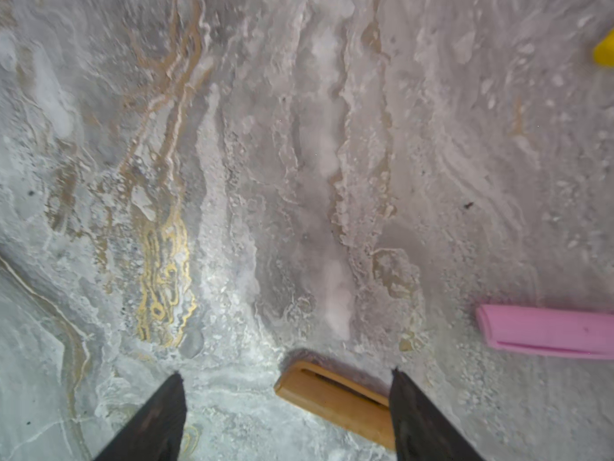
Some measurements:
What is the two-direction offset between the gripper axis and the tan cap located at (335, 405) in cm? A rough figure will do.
Move 2 cm to the right and 3 cm down to align with the tan cap located at (335, 405).
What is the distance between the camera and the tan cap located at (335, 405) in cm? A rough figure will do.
About 12 cm from the camera.
